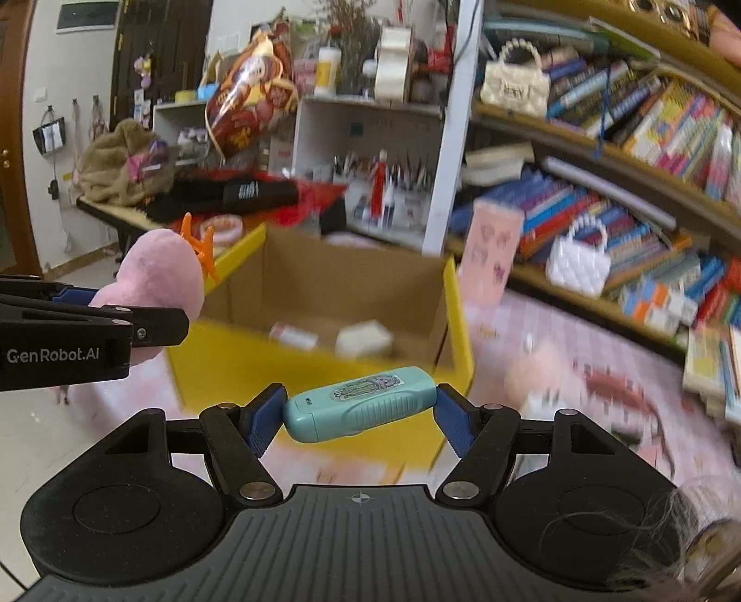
Sanity check: how long is the teal case seen at (359, 403) really (m)? Reply in plain English. 0.061 m.
The teal case seen at (359, 403) — depth (m)? Reply in plain English. 0.127 m or so.
